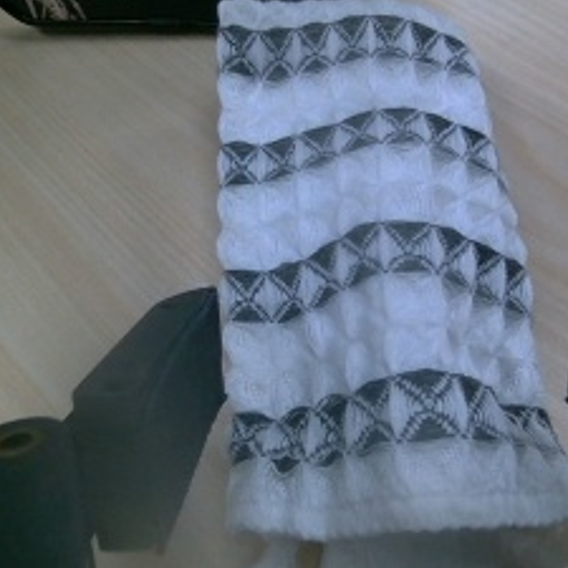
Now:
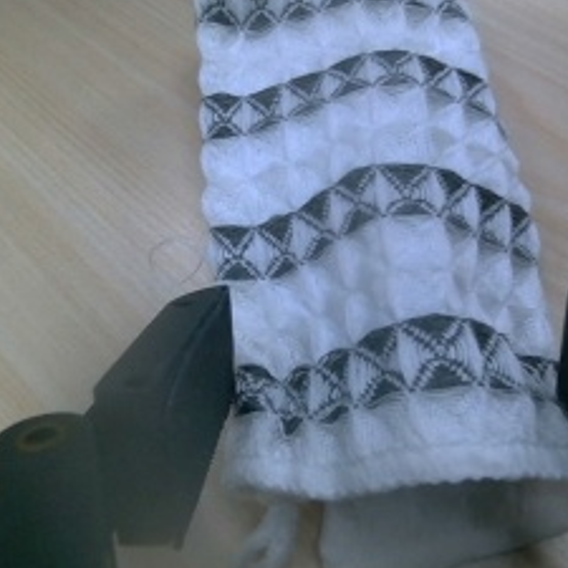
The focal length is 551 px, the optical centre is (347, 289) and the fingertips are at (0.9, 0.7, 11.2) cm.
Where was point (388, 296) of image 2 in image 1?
[385, 350]
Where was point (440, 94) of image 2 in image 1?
[444, 152]
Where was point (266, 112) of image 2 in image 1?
[280, 161]
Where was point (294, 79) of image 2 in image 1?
[307, 131]
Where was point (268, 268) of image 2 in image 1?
[277, 312]
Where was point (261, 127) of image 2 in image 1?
[275, 176]
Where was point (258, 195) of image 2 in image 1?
[270, 242]
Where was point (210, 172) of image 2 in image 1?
[226, 218]
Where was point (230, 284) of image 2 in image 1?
[240, 323]
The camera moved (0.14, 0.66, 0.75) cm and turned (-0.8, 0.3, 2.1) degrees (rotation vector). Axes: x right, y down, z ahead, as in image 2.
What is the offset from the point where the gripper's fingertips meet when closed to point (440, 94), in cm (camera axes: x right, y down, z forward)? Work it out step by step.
In image 1: (444, 152)
Lens distortion: small
Without the rotation = (444, 152) rotated by (0.8, -0.3, -2.1) degrees = (436, 141)
Parallax in y = 141 - 94 = 47 px
Pixels from centre = 141 - 289 = -148 px
Depth = (focal length · move down - pixels from centre · move ahead) / parallax = (551 · 0.66 - (-148) · 0.75) / 47 = (363.66 - (-111)) / 47 = 474.66 / 47 = 10.1 cm
Right of the camera = (x - centre x) · depth / focal length = (440 - 347) · 10.1 / 551 = 1.7 cm
Down from the camera = (y - centre y) · depth / focal length = (94 - 289) · 10.1 / 551 = -3.6 cm
Offset = (right, down, depth) - fingertips = (1.7, -3.6, 10.1) - (0.9, 0.7, 11.2) = (0.8, -4.3, -1.1) cm
Between the fingers? no
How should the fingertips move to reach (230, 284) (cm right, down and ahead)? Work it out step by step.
In image 1: (240, 323)
Lens distortion: small
Without the rotation = (240, 323) rotated by (0.8, -0.3, -2.1) degrees = (238, 319)
Parallax in y = 319 - 284 = 35 px
Pixels from centre = 319 - 289 = 30 px
Depth = (focal length · move down - pixels from centre · move ahead) / parallax = (551 · 0.66 - 30 · 0.75) / 35 = (363.66 - 22.5) / 35 = 341.16 / 35 = 9.7 cm
Right of the camera = (x - centre x) · depth / focal length = (230 - 347) · 9.7 / 551 = -2.1 cm
Down from the camera = (y - centre y) · depth / focal length = (284 - 289) · 9.7 / 551 = -0.1 cm
Offset = (right, down, depth) - fingertips = (-2.1, -0.1, 9.7) - (0.9, 0.7, 11.2) = (-3.0, -0.8, -1.5) cm
Between the fingers? maybe
